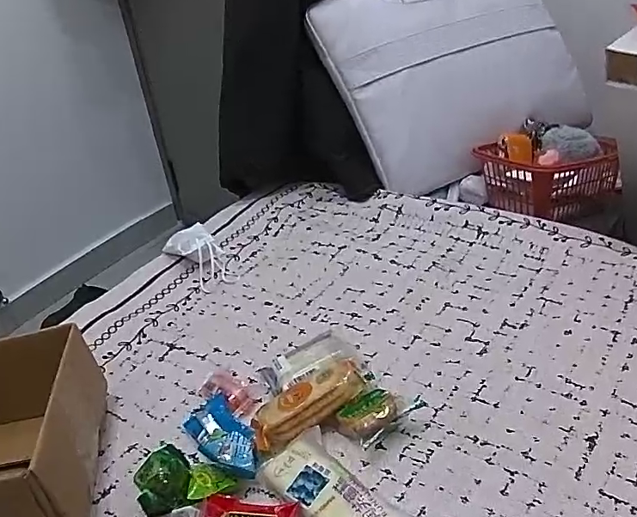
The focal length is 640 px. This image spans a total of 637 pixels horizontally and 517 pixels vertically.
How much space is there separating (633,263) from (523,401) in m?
0.254

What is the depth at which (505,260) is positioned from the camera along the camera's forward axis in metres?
0.681

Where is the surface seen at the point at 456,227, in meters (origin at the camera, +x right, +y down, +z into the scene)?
(0.162, -0.040, 0.745)

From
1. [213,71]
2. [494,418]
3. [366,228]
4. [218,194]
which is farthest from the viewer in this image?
[218,194]

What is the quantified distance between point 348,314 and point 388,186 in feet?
0.841

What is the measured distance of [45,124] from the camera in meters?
1.579

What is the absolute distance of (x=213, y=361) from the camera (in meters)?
0.605

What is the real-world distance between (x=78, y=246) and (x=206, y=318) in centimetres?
120.3

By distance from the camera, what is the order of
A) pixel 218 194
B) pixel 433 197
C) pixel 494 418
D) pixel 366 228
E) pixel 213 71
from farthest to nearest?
1. pixel 218 194
2. pixel 213 71
3. pixel 433 197
4. pixel 366 228
5. pixel 494 418

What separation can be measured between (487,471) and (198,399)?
0.269m

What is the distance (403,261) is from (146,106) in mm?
1360

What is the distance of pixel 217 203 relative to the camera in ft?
6.131

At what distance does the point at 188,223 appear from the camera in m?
1.991

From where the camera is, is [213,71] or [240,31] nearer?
[240,31]

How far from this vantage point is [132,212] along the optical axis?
1.873 metres

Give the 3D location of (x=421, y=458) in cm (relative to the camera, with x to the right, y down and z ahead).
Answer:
(7.9, 14.4, 45.3)

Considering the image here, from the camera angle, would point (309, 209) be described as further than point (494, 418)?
Yes

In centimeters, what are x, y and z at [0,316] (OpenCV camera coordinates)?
(-83.3, 13.2, 154.0)

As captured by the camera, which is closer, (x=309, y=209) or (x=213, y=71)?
(x=309, y=209)

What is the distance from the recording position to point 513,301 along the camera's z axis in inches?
24.08

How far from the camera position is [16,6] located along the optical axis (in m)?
1.435

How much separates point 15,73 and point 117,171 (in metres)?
0.437

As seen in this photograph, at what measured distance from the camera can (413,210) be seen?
785 millimetres
